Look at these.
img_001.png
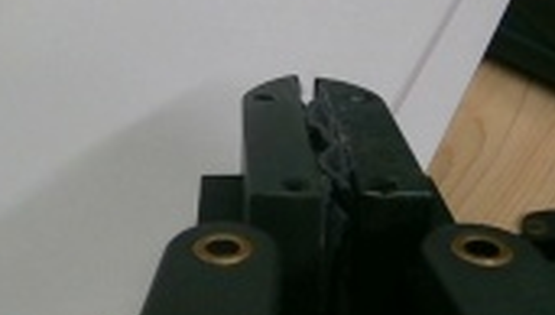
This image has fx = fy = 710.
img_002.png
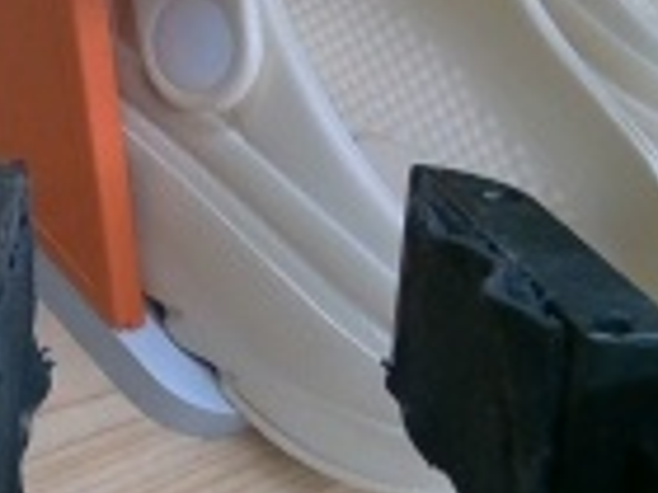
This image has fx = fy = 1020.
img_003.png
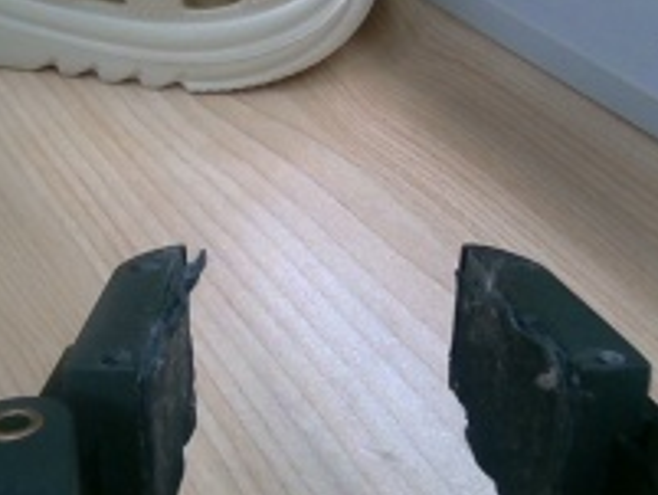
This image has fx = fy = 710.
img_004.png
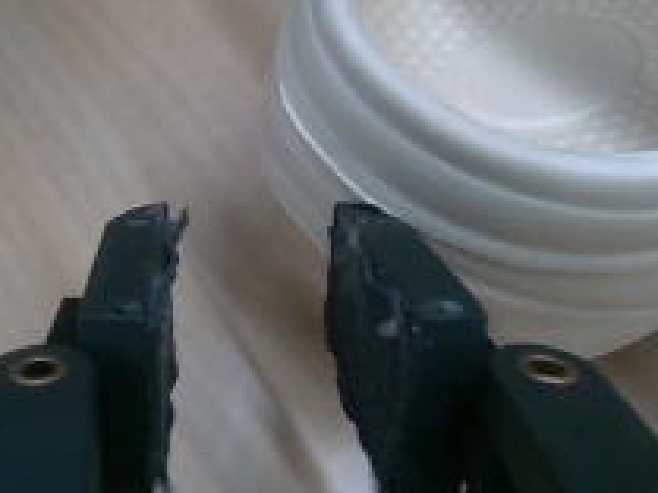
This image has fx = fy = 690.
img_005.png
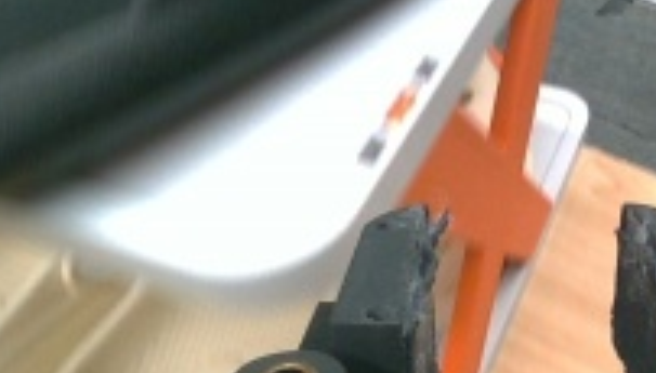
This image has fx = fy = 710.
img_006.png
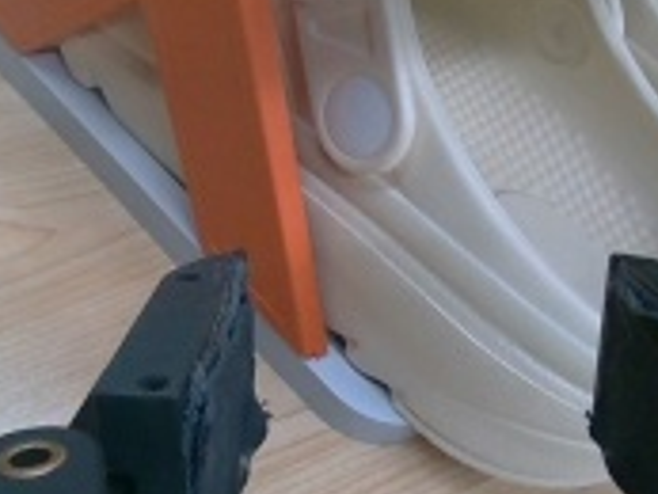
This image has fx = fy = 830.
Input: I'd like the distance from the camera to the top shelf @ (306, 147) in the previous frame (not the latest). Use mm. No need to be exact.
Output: 141
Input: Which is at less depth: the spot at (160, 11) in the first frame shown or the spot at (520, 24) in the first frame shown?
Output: spot at (160, 11) in the first frame shown
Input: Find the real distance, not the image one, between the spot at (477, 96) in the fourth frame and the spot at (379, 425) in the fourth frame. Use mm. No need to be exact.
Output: 87
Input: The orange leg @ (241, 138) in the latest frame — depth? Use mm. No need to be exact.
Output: 174
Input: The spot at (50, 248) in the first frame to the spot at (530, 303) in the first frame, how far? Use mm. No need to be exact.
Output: 105
